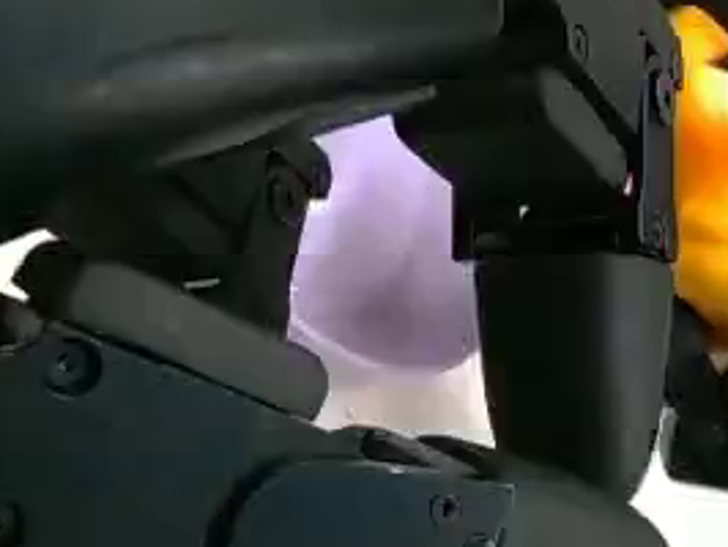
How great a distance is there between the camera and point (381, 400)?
337 millimetres

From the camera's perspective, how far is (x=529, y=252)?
0.485 ft

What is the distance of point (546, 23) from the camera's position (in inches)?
4.93

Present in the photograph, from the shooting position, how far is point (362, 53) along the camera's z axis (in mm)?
80

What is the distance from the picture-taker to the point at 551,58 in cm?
12.6
